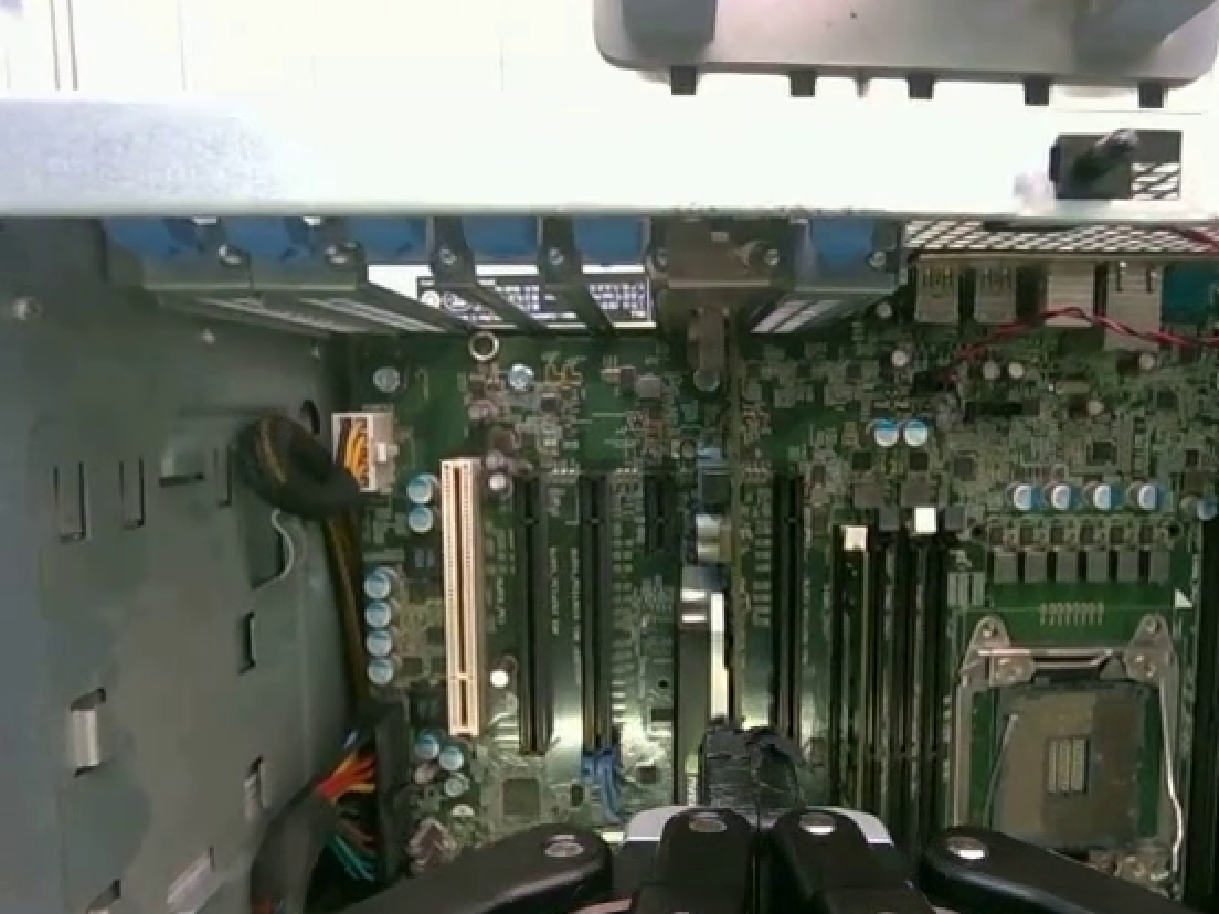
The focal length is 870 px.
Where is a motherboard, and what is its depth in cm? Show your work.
Pixel: (899, 539)
Endpoints: (363, 555), (1202, 579)
Size in the image = sqrt((1202 - 363)**2 + (579 - 555)**2) = 839 px
True size ~ 27.5 cm
Depth = focal length * true size / size in the image = 870 * 27.5 / 839 = 28.5 cm
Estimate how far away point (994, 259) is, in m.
0.245
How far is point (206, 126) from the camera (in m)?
0.120
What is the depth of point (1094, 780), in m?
0.291
